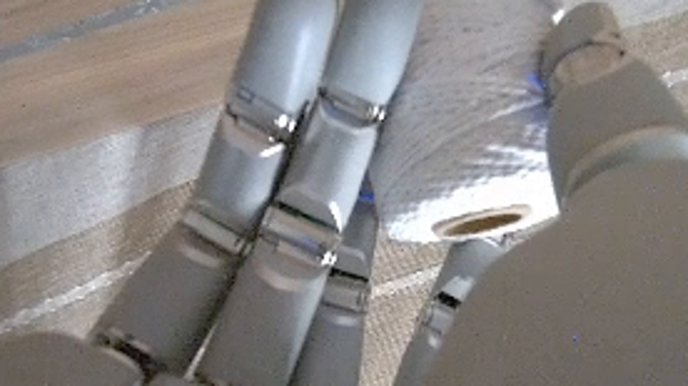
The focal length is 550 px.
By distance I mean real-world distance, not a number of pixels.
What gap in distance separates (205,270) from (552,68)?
0.240ft

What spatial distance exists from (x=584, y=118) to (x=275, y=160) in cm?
5.4

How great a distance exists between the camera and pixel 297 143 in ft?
0.356

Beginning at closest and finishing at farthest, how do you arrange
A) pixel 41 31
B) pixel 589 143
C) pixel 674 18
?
pixel 589 143, pixel 41 31, pixel 674 18

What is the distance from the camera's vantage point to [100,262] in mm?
563

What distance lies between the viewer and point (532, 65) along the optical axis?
0.112 meters

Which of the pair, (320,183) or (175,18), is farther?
(175,18)

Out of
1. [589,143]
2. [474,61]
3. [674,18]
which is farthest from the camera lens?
[674,18]

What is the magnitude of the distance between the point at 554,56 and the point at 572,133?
2.3 cm

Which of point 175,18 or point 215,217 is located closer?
point 215,217

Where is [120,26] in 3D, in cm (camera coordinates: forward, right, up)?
(31.8, -12.1, 8.2)

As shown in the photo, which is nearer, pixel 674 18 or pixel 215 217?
pixel 215 217

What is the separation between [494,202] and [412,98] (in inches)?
1.02

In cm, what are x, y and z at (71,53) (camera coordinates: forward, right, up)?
(33.3, -15.6, 7.1)

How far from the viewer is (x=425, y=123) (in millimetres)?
114

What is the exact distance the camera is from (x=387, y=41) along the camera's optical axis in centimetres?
11.1

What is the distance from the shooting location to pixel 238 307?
98 millimetres

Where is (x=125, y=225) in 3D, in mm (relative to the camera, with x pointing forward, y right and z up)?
(562, -219, -33)

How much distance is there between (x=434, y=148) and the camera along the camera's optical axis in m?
0.113

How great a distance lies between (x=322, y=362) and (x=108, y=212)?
0.509 m

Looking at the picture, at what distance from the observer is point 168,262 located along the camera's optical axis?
9.9 centimetres

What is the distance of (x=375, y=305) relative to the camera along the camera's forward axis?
1.769 feet

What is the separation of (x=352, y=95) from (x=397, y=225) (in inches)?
1.07
